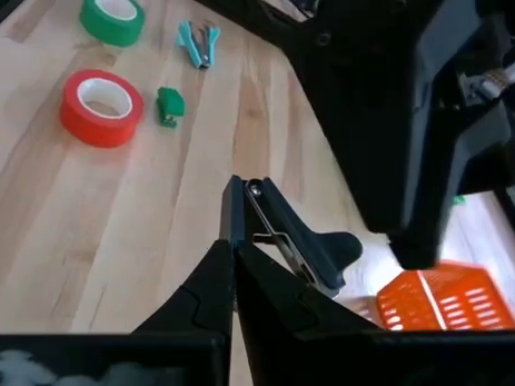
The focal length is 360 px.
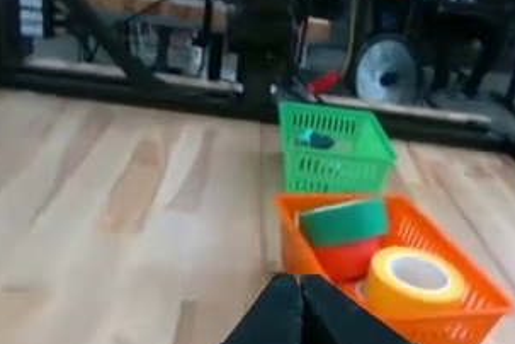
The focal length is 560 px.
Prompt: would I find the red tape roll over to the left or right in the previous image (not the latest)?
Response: left

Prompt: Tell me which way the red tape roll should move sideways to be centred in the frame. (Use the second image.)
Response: left

